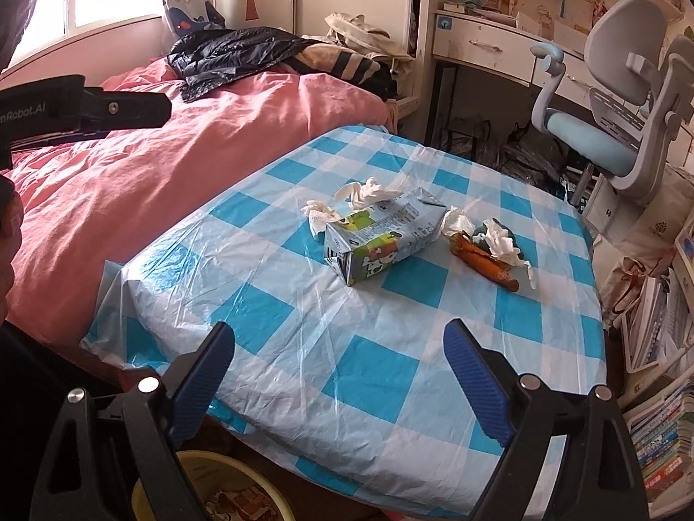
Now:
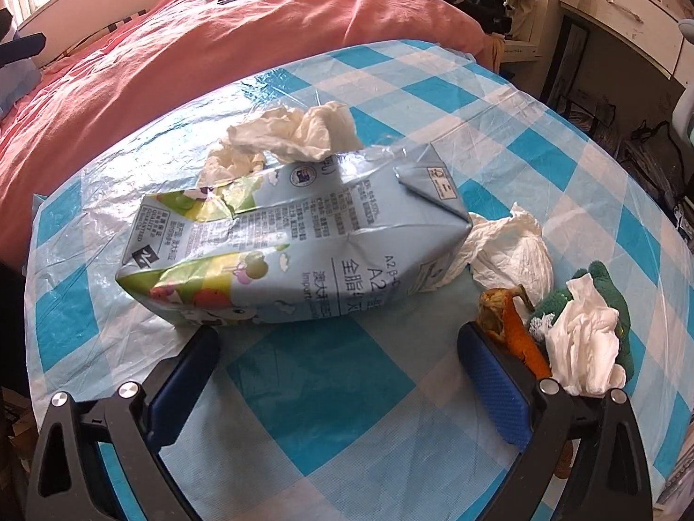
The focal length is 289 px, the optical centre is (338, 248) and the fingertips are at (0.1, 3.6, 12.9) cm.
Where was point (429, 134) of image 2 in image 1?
[395, 186]
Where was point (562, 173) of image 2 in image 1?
[463, 186]
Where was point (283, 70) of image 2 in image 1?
[290, 160]
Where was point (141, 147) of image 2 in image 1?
[225, 214]
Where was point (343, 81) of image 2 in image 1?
[333, 164]
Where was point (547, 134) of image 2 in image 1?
[449, 168]
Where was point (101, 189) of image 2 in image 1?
[212, 242]
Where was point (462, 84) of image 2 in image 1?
[394, 152]
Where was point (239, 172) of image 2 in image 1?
[331, 217]
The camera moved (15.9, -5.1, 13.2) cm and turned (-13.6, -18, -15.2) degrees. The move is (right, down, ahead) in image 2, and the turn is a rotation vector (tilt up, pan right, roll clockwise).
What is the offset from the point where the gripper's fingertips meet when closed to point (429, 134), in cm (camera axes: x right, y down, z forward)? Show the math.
Match in image 1: (395, 186)
Lens distortion: small
Corrected for the turn = (395, 186) rotated by (13.6, 18, 15.2) degrees = (538, 130)
Disparity in x = 538 - 429 = 109 px
Pixels from centre = 538 - 338 = 200 px
Depth = (focal length · move right - pixels from centre · move ahead) / disparity = (289 · 15.9 - 200 · 13.2) / 109 = (4595.1 - 2640) / 109 = 1955.1 / 109 = 17.9 cm
Right of the camera ≈ 6.2 cm
Down from the camera ≈ -7.8 cm
From the fingertips = (right, down, depth) - fingertips = (6.2, -7.8, 17.9) - (0.1, 3.6, 12.9) = (6.1, -11.4, 5.0) cm
If I closed now, would that point be between the fingertips? no
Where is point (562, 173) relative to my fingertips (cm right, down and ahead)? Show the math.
Match in image 1: (463, 186)
Lens distortion: too large to triangulate
Depth ≈ 16.5 cm
Right of the camera ≈ 17.0 cm
Down from the camera ≈ -5.7 cm
From the fingertips = (right, down, depth) - fingertips = (17.0, -5.7, 16.5) - (0.1, 3.6, 12.9) = (16.9, -9.3, 3.6) cm
If I closed now, would that point be between the fingertips? no
